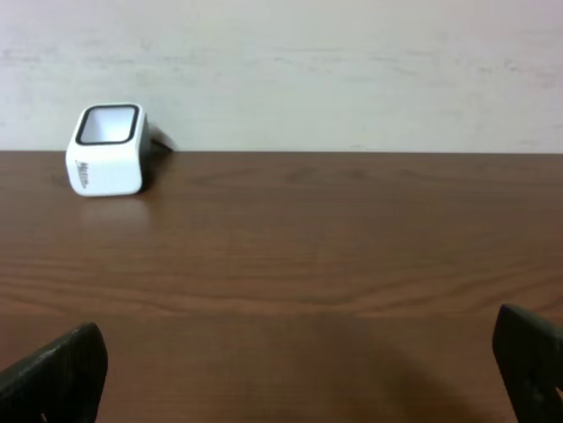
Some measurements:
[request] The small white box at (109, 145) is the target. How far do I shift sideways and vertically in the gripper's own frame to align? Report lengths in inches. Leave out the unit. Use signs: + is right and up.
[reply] (-9, -2)
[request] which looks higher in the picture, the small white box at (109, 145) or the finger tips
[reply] the small white box at (109, 145)
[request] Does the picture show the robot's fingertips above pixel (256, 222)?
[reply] no
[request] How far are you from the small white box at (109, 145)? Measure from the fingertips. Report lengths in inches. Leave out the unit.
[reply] 17
